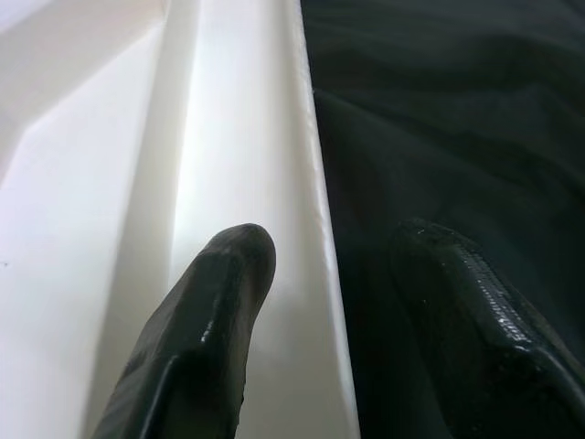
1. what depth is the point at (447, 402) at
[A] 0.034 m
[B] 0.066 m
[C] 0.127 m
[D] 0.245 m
[B] 0.066 m
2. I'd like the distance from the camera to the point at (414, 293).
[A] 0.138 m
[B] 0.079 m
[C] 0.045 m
[B] 0.079 m
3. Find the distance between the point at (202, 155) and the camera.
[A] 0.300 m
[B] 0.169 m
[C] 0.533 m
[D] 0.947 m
[B] 0.169 m
